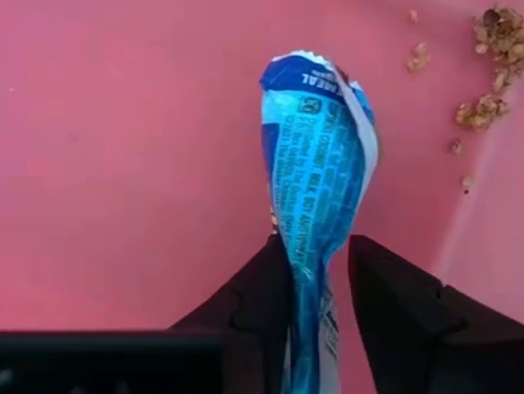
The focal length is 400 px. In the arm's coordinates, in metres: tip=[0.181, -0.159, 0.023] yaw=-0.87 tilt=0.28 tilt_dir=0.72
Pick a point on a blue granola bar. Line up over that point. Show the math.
Blue granola bar: pixel (315, 170)
Spot straight below the gripper: (320, 249)
Error right in the image ≈ -0.003 m
Error up in the image ≈ 0.023 m
Image right, in the arm's axes = (cos(yaw), sin(yaw)) = (cos(-0.87), sin(-0.87)) = (0.645, -0.764)
Image up, in the arm's axes = (-sin(yaw), cos(yaw)) = (0.764, 0.645)
Move = error right * image right + error up * image up = -0.003 * (0.645, -0.764) + 0.023 * (0.764, 0.645) = (0.016, 0.017) m
Goal = tip + move = (0.181, -0.159) + (0.016, 0.017) = (0.197, -0.142) m
Distance to move = sqrt(0.016^2 + 0.017^2) = 0.023 m
Lined up before the move (within 0.02 m)? 0.023 >= 0.02, so no
